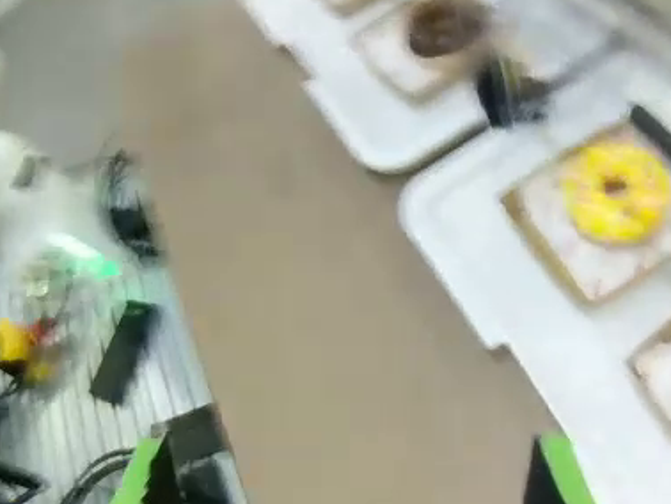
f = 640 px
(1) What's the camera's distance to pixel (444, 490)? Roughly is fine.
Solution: 47 cm
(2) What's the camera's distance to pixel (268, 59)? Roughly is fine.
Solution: 82 cm
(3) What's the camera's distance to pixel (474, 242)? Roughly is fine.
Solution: 56 cm
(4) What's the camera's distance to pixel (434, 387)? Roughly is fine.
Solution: 52 cm
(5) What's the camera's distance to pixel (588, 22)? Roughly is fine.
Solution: 61 cm
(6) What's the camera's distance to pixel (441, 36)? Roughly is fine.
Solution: 67 cm
